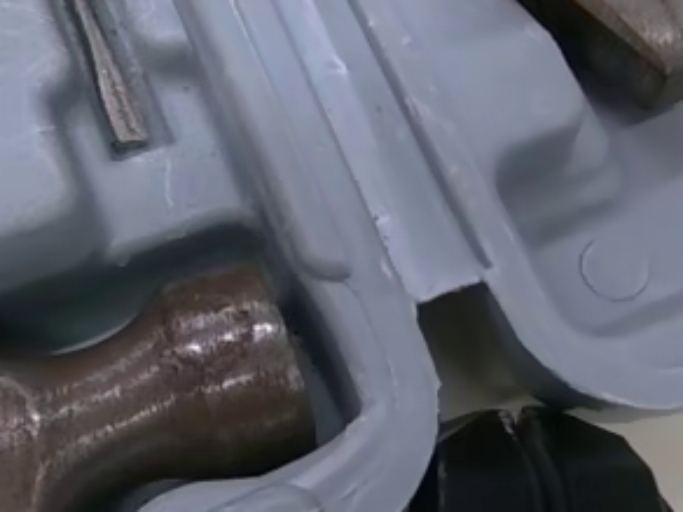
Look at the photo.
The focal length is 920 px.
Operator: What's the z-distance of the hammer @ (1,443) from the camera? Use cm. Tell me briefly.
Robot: Looks like 8.6 cm.
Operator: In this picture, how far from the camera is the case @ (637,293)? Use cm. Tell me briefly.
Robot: Roughly 10.4 cm.
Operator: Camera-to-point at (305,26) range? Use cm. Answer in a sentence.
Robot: It's about 10.2 cm away.
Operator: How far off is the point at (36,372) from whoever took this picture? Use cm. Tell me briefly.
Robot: Depth: 8.9 cm.
